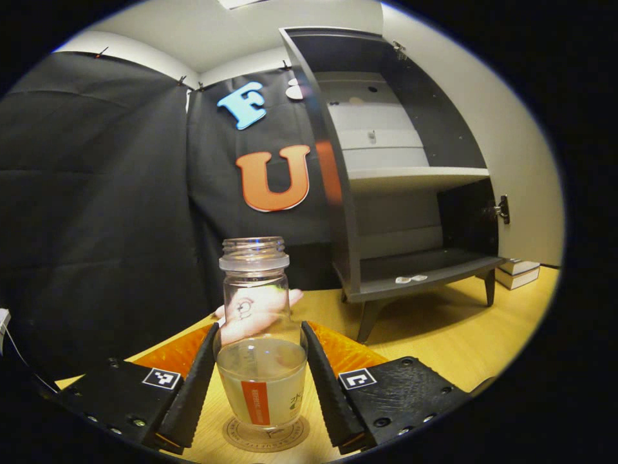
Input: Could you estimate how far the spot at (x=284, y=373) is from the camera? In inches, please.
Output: That's 3.7 in.
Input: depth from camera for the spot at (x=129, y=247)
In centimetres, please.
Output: 51.1 cm, roughly.
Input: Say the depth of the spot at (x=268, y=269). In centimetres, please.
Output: About 10.9 cm.
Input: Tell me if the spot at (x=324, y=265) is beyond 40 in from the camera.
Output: No
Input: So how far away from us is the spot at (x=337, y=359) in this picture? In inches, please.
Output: Maybe 3.6 in.
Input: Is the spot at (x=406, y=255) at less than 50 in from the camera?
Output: Yes
